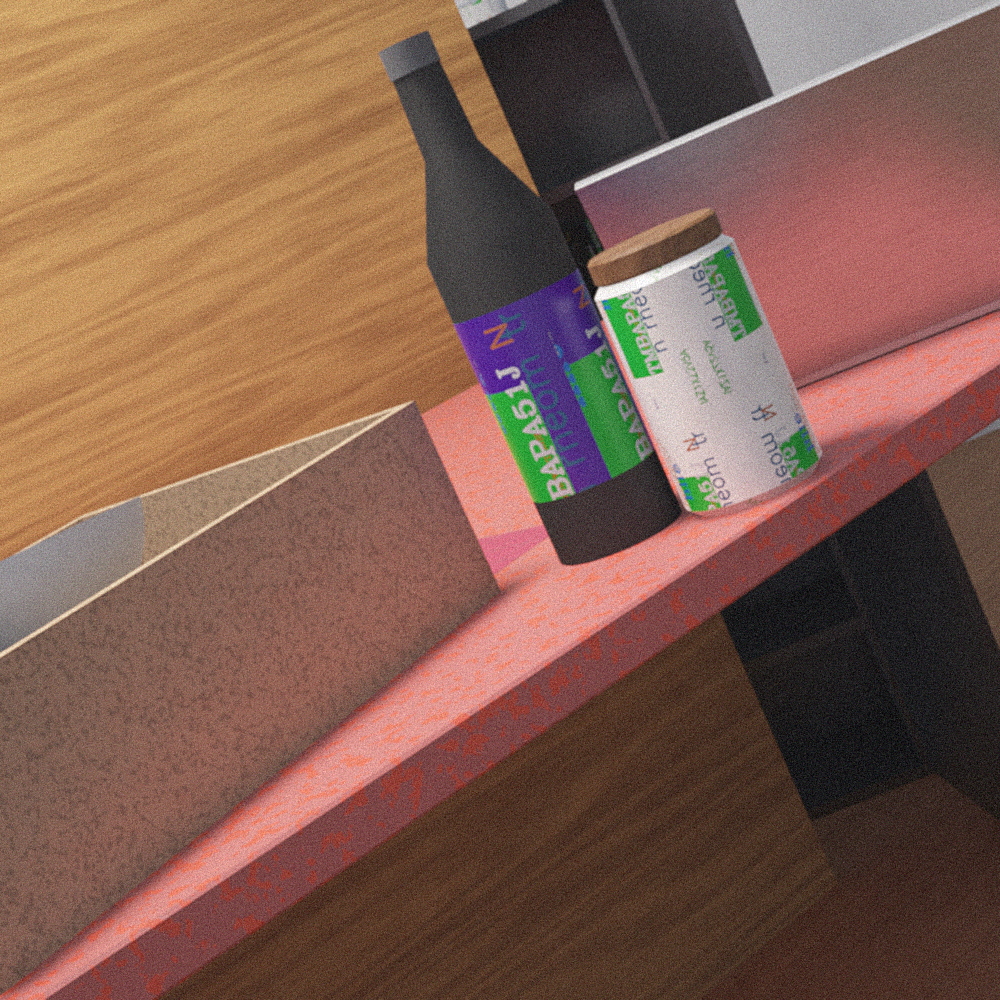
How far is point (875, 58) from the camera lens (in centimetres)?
115.4

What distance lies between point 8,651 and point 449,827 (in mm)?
1206

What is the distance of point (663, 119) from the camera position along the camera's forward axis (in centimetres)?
229.4

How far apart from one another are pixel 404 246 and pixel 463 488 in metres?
0.61

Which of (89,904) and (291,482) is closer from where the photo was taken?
(89,904)

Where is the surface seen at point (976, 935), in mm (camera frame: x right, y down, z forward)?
(503, 460, 2029)

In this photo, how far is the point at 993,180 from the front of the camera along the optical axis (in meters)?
1.20

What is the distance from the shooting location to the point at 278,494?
978 mm

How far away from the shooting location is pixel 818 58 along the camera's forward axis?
3.81 metres

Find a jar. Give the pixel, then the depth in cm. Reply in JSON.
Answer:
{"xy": [705, 365], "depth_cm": 101.2}

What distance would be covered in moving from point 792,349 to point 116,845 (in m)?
0.60

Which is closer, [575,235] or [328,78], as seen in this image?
[328,78]

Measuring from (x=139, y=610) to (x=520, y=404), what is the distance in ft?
0.86

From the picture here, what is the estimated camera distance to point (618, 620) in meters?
0.94

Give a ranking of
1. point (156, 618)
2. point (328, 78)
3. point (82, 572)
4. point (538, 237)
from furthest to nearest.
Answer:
point (328, 78) → point (538, 237) → point (82, 572) → point (156, 618)

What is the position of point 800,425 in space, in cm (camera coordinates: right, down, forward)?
(16.2, -4.0, 103.6)

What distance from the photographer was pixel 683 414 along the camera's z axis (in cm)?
102.3

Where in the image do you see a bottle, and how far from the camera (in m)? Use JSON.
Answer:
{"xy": [530, 330], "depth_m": 1.038}

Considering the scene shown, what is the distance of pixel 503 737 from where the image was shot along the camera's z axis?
2.957 ft
